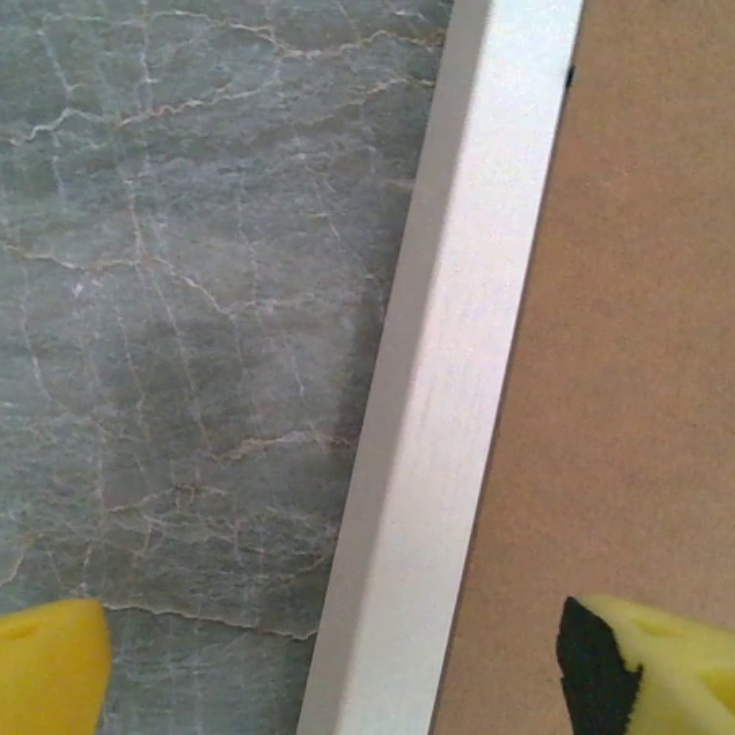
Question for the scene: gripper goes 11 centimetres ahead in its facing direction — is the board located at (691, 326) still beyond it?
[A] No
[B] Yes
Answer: A
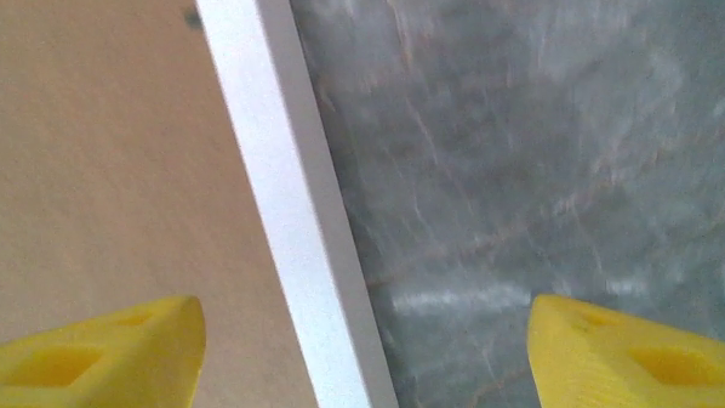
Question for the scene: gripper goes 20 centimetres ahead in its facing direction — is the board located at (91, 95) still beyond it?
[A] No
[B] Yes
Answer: A
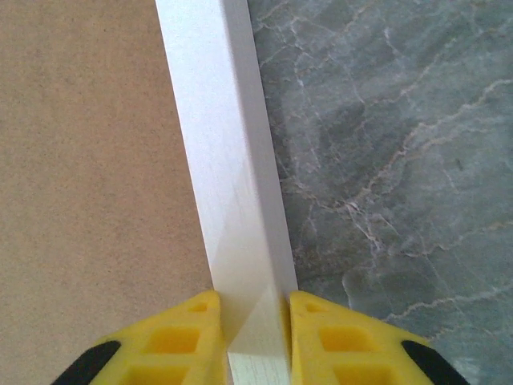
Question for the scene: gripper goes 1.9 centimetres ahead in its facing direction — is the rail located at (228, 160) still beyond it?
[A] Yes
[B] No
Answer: B
